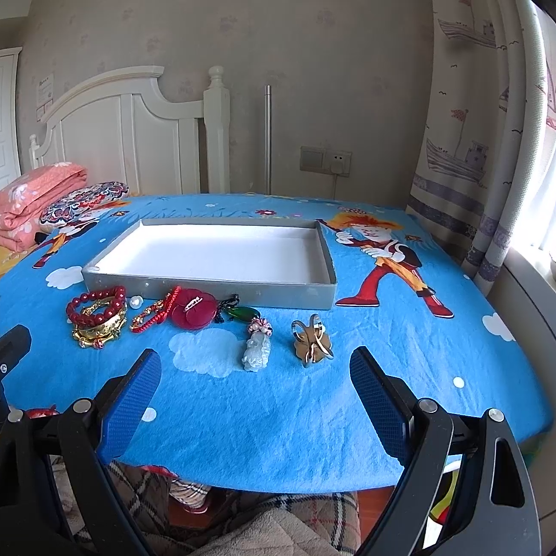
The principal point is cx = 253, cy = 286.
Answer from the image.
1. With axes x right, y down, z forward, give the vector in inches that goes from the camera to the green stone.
-0.5, 1.2, 10.0
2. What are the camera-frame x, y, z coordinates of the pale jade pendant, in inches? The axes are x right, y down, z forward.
0.0, 2.2, 8.1
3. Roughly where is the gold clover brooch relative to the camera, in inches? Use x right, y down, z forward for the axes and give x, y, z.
1.8, 1.9, 8.2
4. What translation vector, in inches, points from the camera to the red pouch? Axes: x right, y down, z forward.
-2.2, 1.1, 9.2
